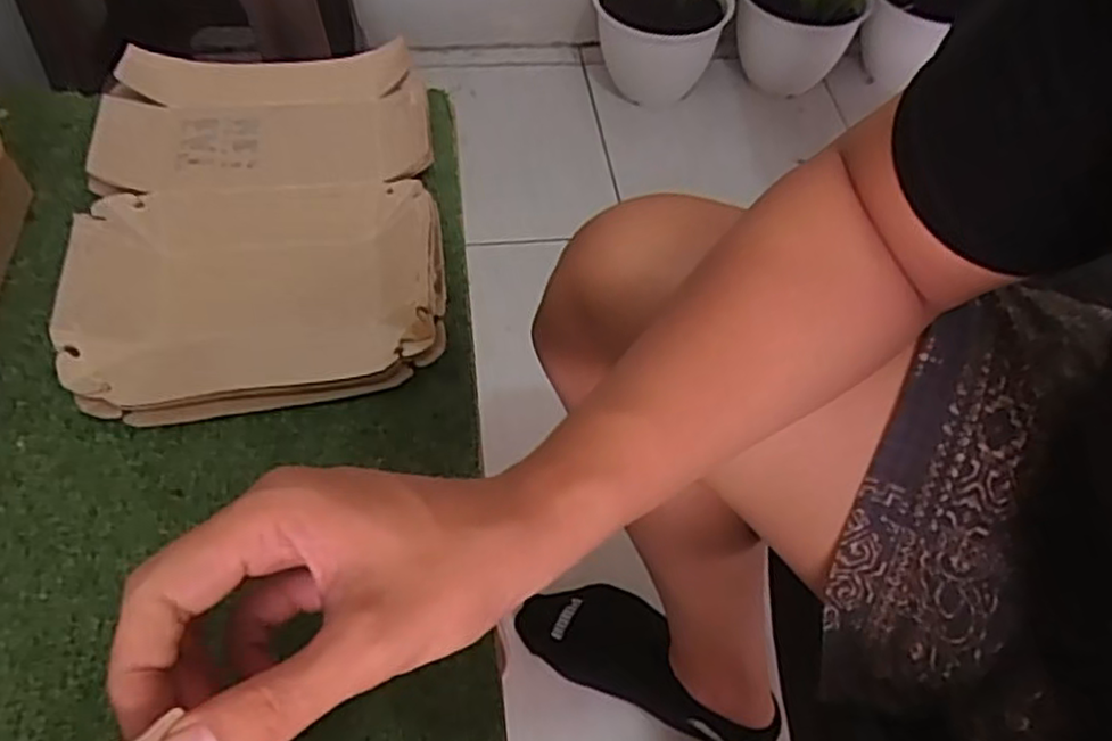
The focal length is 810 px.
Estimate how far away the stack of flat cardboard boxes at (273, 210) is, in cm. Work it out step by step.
Opposite edges: (54, 296), (447, 296)
True size: about 24.8 cm
Size in the image = 447 - 54 = 393 px
Depth = focal length * true size / size in the image = 810 * 24.8 / 393 = 51.1 cm
